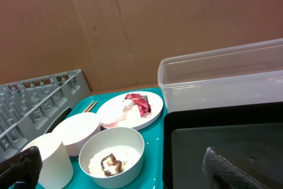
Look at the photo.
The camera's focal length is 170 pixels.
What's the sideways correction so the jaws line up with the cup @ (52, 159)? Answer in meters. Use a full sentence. The horizontal offset in the image from the tool tip to the cup @ (52, 159) is 0.115 meters to the left.
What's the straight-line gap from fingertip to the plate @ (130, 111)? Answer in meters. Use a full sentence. The distance from the fingertips to the plate @ (130, 111) is 0.350 meters.
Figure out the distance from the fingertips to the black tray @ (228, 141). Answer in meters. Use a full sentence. From the fingertips, the distance to the black tray @ (228, 141) comes to 0.295 meters.
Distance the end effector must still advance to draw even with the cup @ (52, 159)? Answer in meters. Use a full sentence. Along where the gripper points, the separation between its tips and the cup @ (52, 159) is 0.135 meters.
